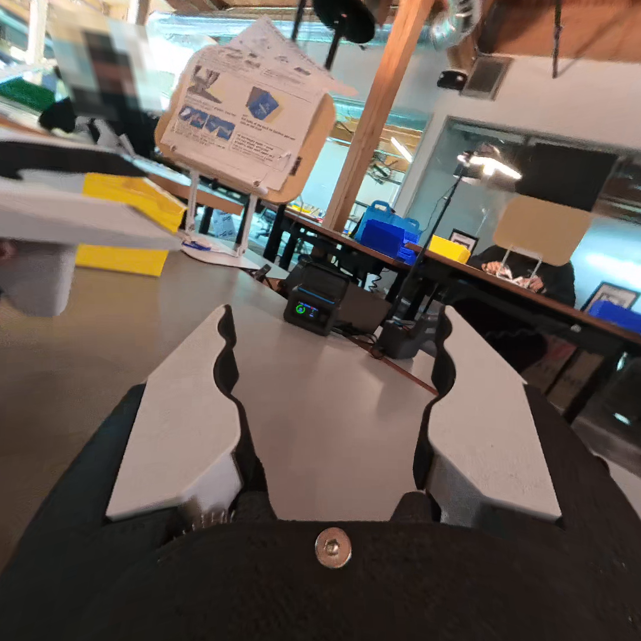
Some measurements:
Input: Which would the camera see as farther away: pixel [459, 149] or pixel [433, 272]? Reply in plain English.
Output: Pixel [459, 149], it's more distant.
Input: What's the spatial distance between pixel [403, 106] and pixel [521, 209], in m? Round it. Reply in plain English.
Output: They're about 3.3 m apart.
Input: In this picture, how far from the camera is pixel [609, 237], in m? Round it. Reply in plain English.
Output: Depth: 2.9 m.
